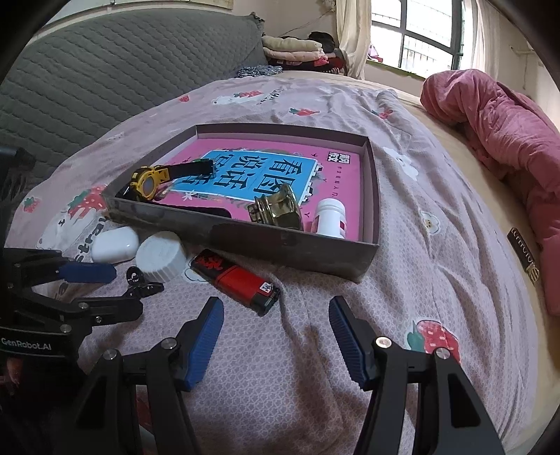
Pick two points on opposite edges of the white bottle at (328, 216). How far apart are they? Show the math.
Physical size ≈ 2.4 cm
Endpoints: (315, 214), (346, 220)
Size in the image = √((346 − 315)² + (220 − 214)²) = 32 px
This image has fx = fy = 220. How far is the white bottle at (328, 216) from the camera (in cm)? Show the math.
Depth = focal length × physical size ÷ size in the image = 220 × 2.4 ÷ 32 = 16.5 cm
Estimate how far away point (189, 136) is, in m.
0.329
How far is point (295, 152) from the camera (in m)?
0.290
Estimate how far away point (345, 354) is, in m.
0.085
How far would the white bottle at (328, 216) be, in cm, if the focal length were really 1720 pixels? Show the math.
Depth = focal length × physical size ÷ size in the image = 1720 × 2.4 ÷ 32 = 129.0 cm
